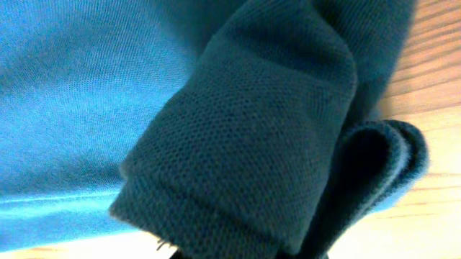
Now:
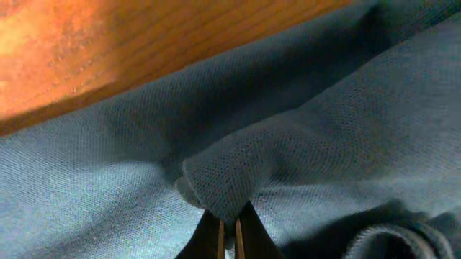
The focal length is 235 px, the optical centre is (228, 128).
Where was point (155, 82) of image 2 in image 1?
out of view
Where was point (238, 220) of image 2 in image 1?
on the gripper
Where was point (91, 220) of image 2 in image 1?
[4, 66]
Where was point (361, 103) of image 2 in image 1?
out of view
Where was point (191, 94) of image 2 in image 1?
out of view
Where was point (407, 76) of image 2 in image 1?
out of view
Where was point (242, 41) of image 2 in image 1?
out of view
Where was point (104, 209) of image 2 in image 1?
[15, 57]
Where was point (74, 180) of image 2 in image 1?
out of view
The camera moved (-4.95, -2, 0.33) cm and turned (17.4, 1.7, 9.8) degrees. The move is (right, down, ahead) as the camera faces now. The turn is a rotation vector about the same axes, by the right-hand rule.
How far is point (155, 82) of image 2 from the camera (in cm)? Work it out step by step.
In image 1: out of view, so can't triangulate
Depth by eye ≈ 9.8 cm
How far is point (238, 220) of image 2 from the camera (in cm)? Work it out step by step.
In image 1: it moves with the camera, so can't triangulate
Depth by eye ≈ 7.1 cm
